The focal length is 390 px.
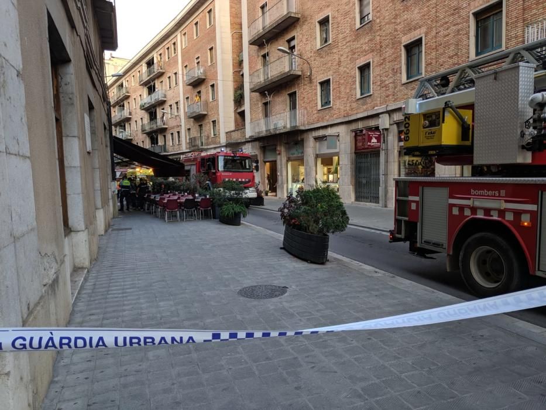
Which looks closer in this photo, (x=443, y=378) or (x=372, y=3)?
(x=443, y=378)

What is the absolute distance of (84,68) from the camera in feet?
28.5

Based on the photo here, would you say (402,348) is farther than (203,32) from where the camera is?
No

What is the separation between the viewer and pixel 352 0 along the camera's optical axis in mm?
19953

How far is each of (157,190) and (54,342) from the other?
64.9 feet

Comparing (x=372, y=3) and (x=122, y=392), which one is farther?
(x=372, y=3)

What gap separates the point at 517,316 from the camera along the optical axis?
15.2ft

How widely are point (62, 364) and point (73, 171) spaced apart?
149 inches

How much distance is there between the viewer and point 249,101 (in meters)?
31.1

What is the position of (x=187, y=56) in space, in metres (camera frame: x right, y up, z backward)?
(-9.05, 15.71, -40.88)

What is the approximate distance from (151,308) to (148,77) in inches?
1968

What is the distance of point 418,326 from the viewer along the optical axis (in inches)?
170

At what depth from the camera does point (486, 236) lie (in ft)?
17.3

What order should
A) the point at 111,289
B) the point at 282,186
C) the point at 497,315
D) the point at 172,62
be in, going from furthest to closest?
the point at 172,62 > the point at 282,186 > the point at 111,289 > the point at 497,315

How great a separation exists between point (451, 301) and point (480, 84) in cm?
311

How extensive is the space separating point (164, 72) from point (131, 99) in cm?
1700

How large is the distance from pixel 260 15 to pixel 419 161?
25108mm

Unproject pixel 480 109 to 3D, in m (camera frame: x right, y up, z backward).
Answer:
(2.97, 1.36, -5.54)

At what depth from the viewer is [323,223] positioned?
719 cm

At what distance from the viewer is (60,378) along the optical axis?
328 cm

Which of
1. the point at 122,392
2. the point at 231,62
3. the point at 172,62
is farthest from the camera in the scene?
the point at 172,62

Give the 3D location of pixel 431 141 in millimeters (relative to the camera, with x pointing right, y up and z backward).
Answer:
(2486, 995, -6051)

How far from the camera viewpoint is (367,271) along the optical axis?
674cm
